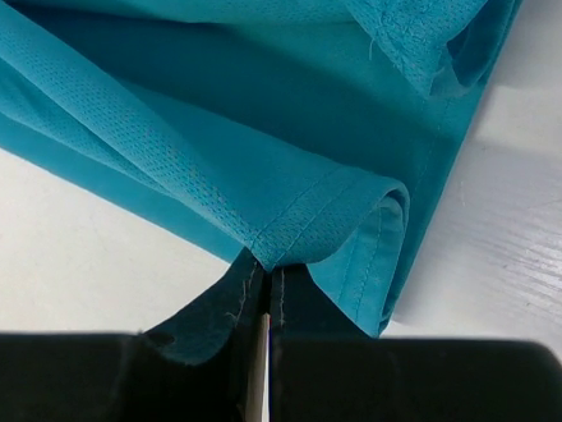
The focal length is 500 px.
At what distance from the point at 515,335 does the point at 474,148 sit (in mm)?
74

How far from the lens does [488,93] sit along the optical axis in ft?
0.517

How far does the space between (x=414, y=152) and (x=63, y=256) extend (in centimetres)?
23.6

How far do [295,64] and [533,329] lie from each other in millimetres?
132

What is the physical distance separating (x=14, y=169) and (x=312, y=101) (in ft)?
0.690

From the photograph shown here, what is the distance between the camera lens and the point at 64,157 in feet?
0.825

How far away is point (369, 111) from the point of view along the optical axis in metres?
0.179

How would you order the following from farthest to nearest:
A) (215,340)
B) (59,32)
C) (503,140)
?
(59,32) → (503,140) → (215,340)

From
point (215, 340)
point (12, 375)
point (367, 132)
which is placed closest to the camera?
point (12, 375)

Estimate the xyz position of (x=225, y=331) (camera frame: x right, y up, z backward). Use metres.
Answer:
(-0.009, -0.019, -0.079)

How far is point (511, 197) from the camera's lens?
16.7 centimetres

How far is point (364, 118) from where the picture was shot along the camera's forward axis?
0.181 metres

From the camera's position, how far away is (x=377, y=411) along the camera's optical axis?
0.102ft

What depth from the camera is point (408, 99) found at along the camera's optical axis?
6.74 inches

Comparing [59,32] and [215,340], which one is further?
[59,32]

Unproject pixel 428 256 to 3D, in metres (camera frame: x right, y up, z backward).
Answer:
(0.057, -0.017, -0.192)

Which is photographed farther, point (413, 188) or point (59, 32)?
point (59, 32)

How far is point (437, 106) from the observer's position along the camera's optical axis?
167 mm

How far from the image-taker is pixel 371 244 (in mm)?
191

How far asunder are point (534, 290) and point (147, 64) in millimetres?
178

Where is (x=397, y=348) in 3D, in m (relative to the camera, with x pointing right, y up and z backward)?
(0.008, -0.009, -0.033)

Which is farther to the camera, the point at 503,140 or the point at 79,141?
the point at 79,141
